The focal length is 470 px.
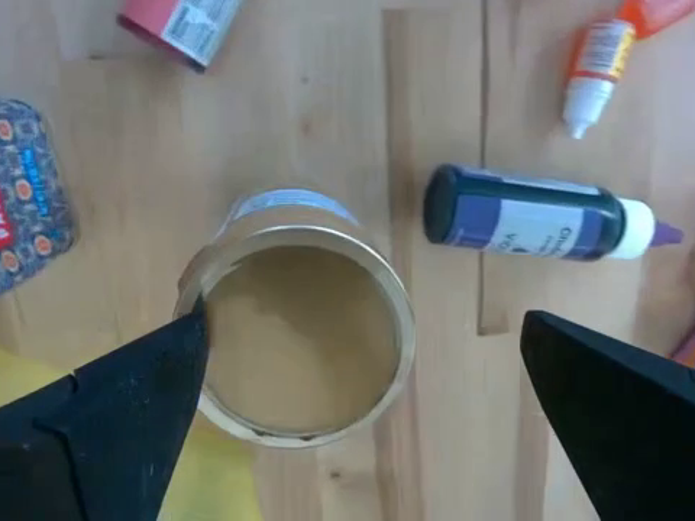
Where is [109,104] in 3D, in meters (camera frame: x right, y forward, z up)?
(-0.099, 0.190, 0.065)

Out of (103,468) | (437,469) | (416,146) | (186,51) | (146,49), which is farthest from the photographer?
(437,469)

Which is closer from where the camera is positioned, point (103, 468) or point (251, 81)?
point (103, 468)

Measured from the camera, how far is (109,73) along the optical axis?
0.19 metres

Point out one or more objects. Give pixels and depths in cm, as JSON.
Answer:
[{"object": "orange bottle", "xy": [595, 60], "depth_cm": 19.7}, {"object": "dark blue bottle", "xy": [530, 222], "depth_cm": 19.4}, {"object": "upright tan jar", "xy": [301, 340], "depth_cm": 11.3}]

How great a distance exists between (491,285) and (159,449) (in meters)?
0.19

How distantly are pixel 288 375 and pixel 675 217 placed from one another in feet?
0.74

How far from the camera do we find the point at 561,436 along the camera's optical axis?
0.314 feet

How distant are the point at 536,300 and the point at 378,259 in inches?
6.44

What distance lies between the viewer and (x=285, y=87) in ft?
0.65

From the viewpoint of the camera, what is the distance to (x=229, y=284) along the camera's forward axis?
0.11 metres

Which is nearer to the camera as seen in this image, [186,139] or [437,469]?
[186,139]

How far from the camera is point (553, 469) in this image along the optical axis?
27.4 cm

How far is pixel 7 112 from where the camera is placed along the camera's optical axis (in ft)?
0.56

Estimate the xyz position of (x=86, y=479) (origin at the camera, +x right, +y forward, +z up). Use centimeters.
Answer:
(-3.5, 6.1, -2.9)

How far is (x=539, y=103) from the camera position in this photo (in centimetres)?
21.5

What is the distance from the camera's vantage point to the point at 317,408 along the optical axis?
117 mm

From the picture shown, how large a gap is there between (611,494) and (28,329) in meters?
0.23
